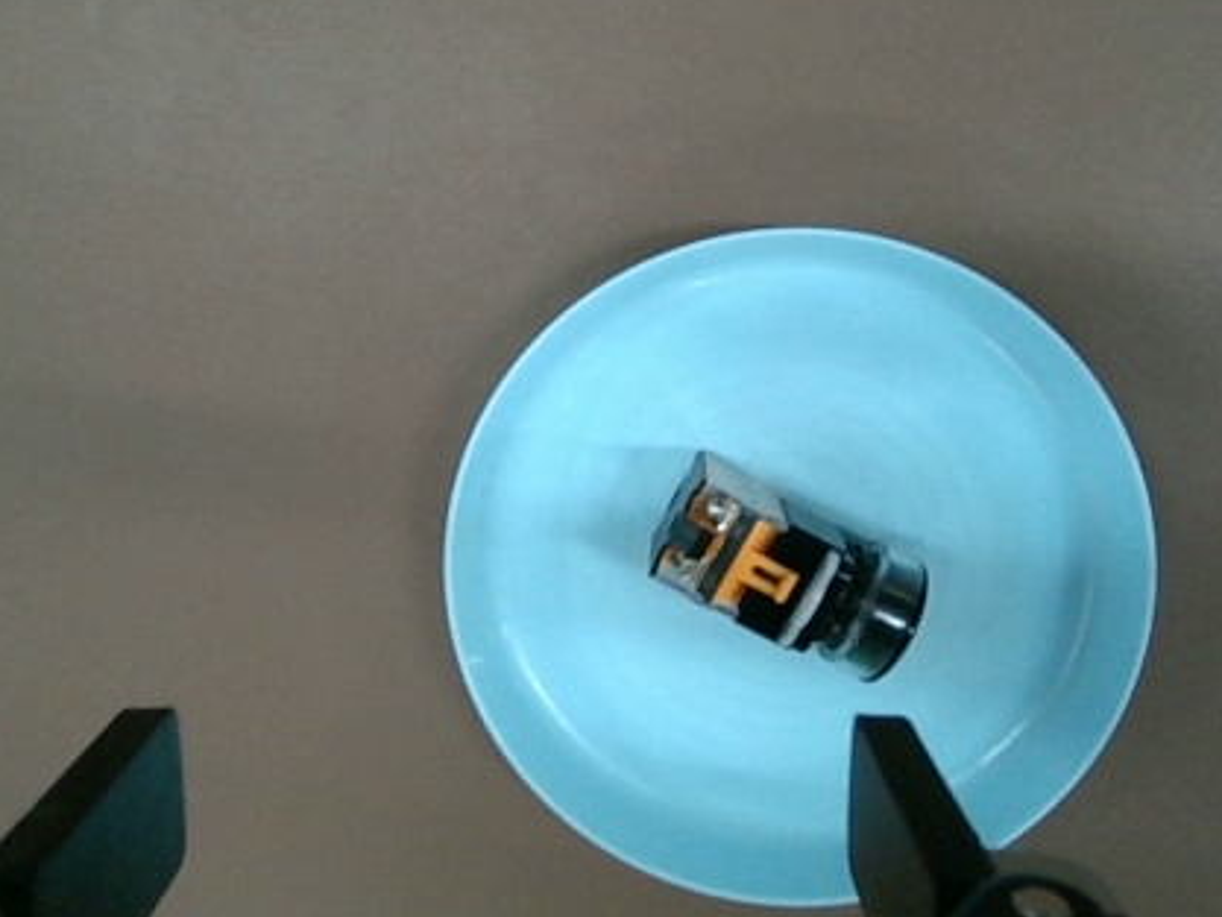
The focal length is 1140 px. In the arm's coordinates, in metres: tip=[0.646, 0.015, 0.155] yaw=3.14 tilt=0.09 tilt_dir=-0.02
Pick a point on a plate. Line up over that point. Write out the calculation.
Plate: at (578, 481)
Where the gripper would land: (598, 520)
Error right in the picture: about -0.005 m
Error up in the picture: about 0.012 m
Picture right, in the arm's axes = (cos(yaw), sin(yaw)) = (cos(3.14), sin(3.14)) = (-1.000, 0.002)
Picture up, in the arm's axes = (-sin(yaw), cos(yaw)) = (-0.002, -1.000)
Move = error right * picture right + error up * picture up = -0.005 * (-1.000, 0.002) + 0.012 * (-0.002, -1.000) = (0.005, -0.012) m
Goal = tip + move = (0.646, 0.015) + (0.005, -0.012) = (0.651, 0.003) m
Length of the move = sqrt(0.005^2 + (-0.012)^2) = 0.013 m
Lined up already (within 0.02 m)? 0.013 < 0.02, so yes
